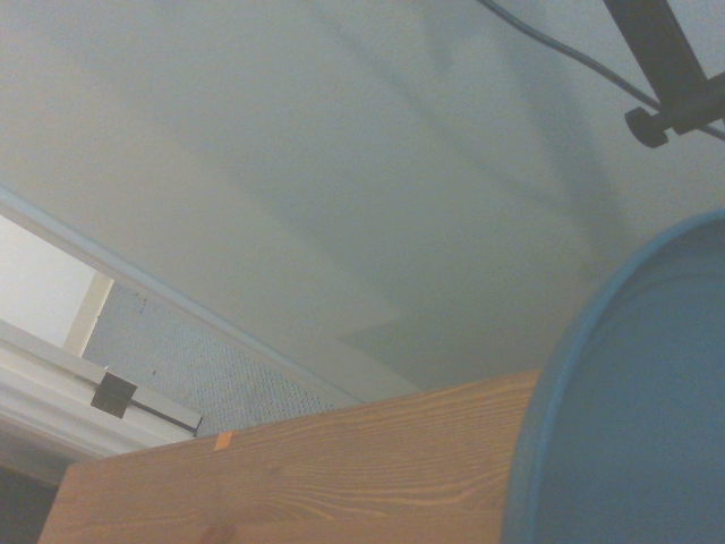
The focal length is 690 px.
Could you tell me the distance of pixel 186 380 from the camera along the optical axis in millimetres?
2459

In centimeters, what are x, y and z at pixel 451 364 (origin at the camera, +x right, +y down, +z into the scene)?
(13.4, 14.0, 103.9)

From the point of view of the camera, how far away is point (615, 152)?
2.137 ft

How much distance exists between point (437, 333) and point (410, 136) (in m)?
0.373

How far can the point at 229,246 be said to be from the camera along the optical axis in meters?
0.887

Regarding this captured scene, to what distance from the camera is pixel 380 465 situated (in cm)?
46.2

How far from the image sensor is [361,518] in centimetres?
44.8

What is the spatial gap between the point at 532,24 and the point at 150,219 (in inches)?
20.65

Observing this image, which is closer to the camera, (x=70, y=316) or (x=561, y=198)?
(x=561, y=198)

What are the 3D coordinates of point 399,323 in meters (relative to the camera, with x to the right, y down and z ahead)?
(0.052, 0.073, 0.968)

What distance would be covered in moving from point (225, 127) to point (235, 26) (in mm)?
125

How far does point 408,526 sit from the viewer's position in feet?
1.377

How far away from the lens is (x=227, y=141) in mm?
730

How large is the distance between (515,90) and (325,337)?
1.755 ft

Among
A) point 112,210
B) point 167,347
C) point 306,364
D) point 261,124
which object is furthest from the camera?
point 167,347

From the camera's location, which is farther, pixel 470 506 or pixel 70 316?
pixel 70 316

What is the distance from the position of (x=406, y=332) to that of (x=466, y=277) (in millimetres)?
169

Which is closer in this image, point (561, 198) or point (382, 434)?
point (382, 434)

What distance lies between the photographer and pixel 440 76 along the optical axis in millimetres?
616

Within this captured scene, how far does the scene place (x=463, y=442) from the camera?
42.3 cm

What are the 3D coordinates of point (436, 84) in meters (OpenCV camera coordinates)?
(0.067, -0.170, 0.623)

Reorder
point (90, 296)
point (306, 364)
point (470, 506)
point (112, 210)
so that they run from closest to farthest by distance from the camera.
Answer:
point (470, 506)
point (112, 210)
point (306, 364)
point (90, 296)

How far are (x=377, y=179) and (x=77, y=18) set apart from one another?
0.324 meters
